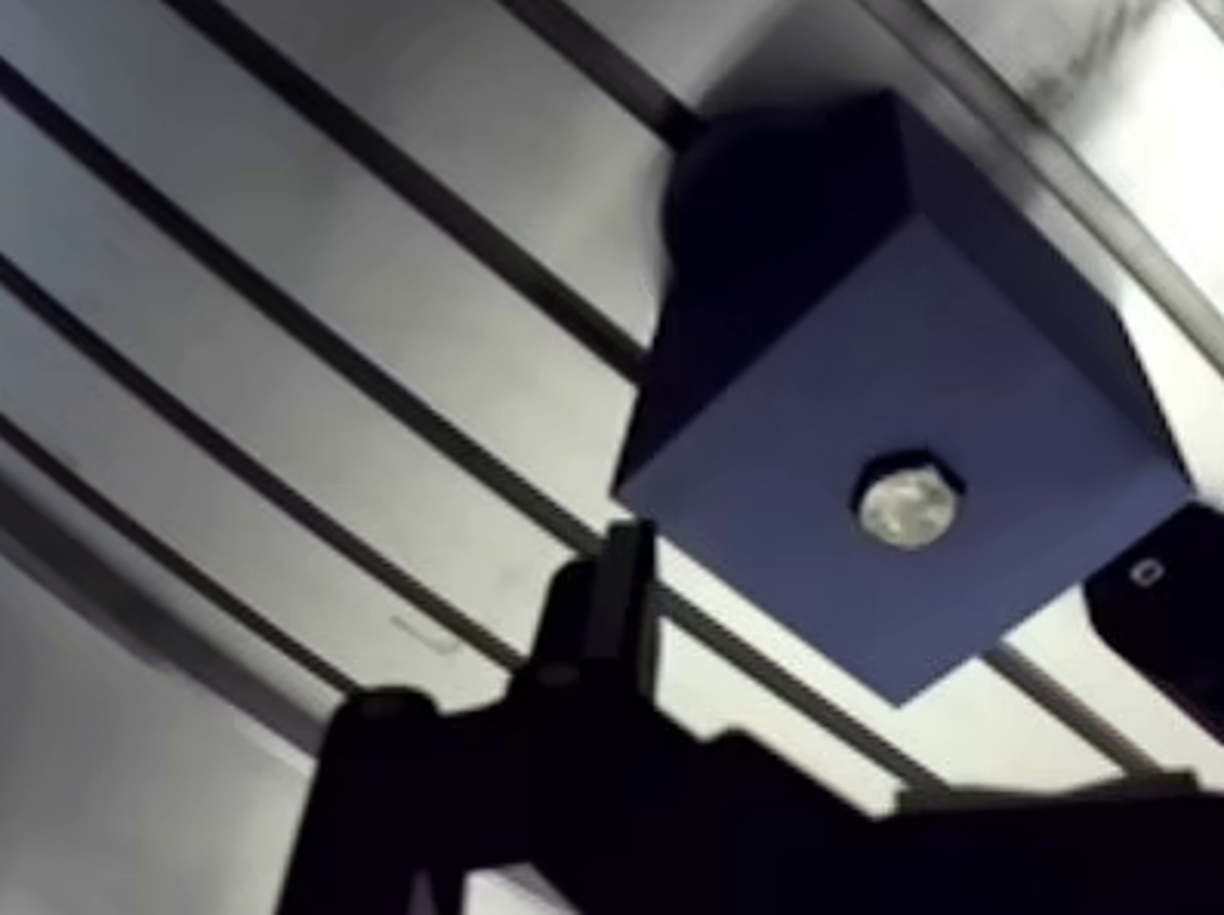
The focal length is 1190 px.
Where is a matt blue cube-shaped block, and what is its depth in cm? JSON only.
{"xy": [889, 328], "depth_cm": 18.6}
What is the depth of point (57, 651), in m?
0.332
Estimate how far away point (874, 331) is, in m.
0.187
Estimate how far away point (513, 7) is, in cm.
23.6
